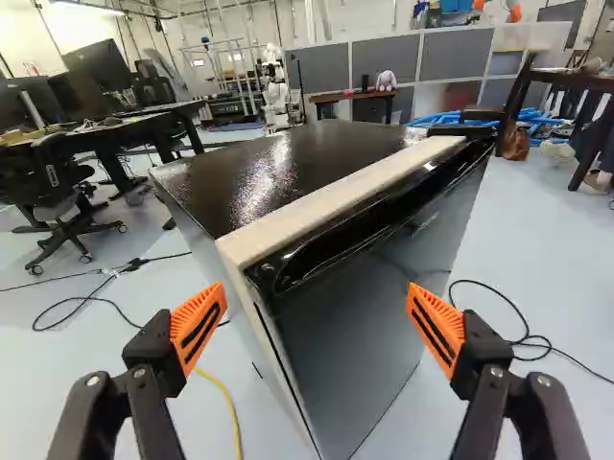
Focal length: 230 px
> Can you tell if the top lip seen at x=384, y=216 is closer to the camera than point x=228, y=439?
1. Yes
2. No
1
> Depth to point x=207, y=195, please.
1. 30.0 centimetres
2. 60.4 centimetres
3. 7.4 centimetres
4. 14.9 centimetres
1
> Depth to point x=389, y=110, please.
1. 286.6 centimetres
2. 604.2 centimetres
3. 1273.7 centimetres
1
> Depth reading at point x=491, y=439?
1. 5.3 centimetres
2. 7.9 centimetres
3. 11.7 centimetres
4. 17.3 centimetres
2
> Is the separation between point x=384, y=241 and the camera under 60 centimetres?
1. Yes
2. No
1
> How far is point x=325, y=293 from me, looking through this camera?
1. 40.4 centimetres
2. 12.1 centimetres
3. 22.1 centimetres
3
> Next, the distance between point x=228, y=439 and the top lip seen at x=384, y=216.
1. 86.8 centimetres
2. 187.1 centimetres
1
